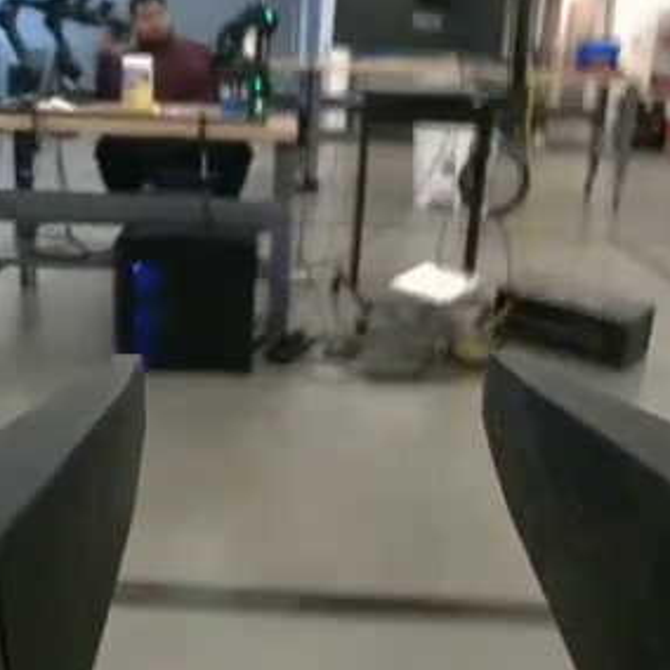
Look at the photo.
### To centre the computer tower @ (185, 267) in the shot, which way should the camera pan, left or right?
left

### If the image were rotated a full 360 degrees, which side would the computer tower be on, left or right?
left

